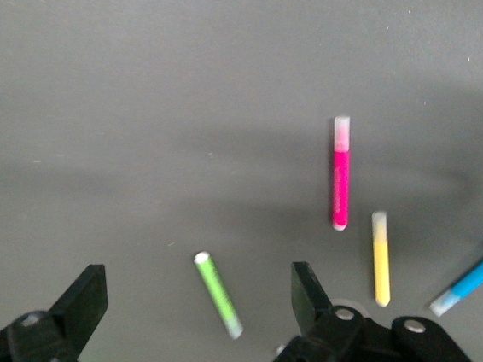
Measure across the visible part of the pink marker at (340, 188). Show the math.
Actual size ≈ 13.4 cm
Opposite edges: (339, 230), (342, 116)
Size in pixels = √((342 - 339)² + (230 - 116)²) = 114 px
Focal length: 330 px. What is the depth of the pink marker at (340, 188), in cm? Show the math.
Depth = focal length × actual size / size in pixels = 330 × 13.4 / 114 = 38.8 cm
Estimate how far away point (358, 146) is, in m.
0.36
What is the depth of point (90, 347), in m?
0.44
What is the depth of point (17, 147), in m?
0.35
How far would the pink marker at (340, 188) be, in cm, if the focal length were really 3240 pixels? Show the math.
Depth = focal length × actual size / size in pixels = 3240 × 13.4 / 114 = 380.8 cm
